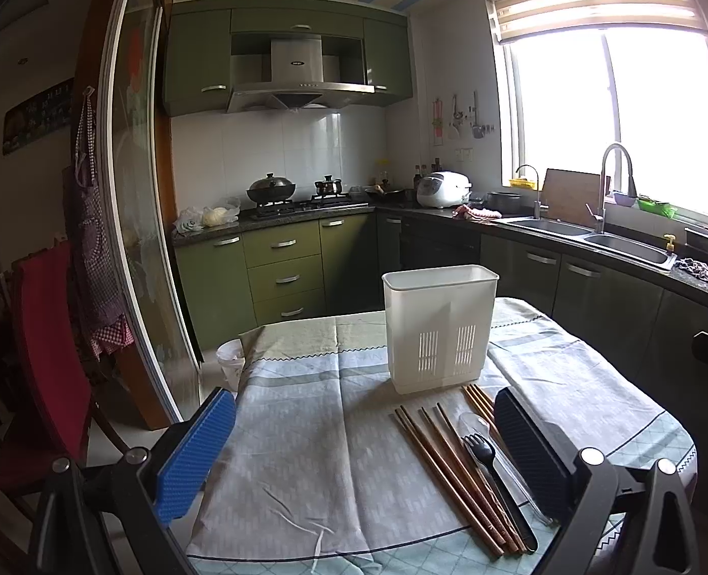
Please estimate how far the spot at (351,552) lies from the spot at (501,284). Report lengths in cm. Roughly is fine.
Answer:
122
What distance is the spot at (208,145) from the camera at in cm? Roughly is fine.
Answer:
190
Let me know the depth of the spot at (501,284). Report lengths in cm. Roughly is fine.
Answer:
122
The spot at (304,492) is how far from the camera in cm? Roughly is fine.
Answer:
27
Depth estimate for the spot at (351,552), please. Report lengths in cm. Roughly is fine.
Answer:
20
